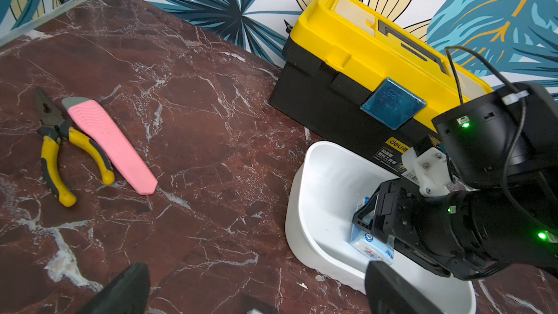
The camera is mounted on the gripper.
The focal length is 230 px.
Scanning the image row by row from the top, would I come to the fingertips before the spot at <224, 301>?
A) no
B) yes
B) yes

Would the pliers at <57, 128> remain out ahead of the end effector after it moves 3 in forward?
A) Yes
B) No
A) Yes

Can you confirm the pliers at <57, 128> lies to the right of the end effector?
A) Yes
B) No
B) No

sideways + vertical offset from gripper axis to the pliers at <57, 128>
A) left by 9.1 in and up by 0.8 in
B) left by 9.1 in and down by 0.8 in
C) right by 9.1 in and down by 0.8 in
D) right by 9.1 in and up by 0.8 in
B) left by 9.1 in and down by 0.8 in

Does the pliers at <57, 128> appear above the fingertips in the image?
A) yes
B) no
A) yes

